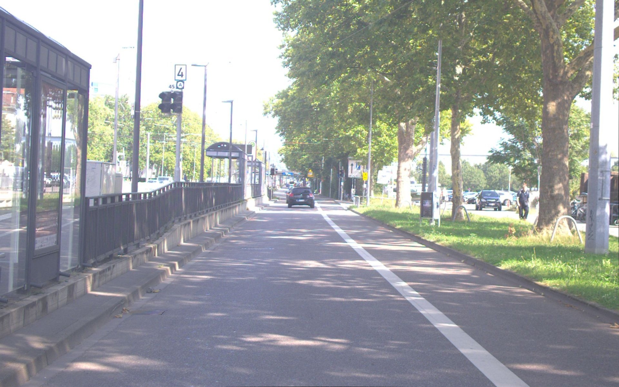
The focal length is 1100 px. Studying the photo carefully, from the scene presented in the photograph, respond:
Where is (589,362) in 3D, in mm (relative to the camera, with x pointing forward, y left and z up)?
(9306, -2375, -1441)

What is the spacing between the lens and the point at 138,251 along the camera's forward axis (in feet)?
56.5

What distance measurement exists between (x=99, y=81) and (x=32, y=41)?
3.30 meters

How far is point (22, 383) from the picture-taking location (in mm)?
7896

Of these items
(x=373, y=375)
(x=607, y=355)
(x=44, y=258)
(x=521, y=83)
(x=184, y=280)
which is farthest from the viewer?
(x=521, y=83)

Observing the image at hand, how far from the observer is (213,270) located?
18.4 meters

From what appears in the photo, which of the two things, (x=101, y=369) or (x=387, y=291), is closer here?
(x=101, y=369)

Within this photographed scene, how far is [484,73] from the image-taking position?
4428cm

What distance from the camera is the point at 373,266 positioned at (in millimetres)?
19752

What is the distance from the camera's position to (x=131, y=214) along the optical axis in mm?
16918

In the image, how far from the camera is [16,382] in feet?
25.4

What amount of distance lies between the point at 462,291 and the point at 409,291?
2.39ft

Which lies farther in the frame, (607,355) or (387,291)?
(387,291)

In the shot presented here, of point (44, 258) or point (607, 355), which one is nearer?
point (607, 355)

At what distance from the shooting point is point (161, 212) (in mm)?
20549

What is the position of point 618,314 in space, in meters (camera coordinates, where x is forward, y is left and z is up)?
(12.23, -3.44, -1.37)

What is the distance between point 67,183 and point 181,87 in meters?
15.6

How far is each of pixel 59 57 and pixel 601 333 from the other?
6249 mm

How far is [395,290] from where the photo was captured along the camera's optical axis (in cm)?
1525

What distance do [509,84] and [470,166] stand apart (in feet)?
17.5

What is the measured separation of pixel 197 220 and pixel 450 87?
16.2 metres

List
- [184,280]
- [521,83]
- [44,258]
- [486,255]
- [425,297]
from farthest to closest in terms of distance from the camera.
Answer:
[521,83], [486,255], [184,280], [425,297], [44,258]

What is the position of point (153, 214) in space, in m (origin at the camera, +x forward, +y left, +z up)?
(19.61, 2.73, -0.45)
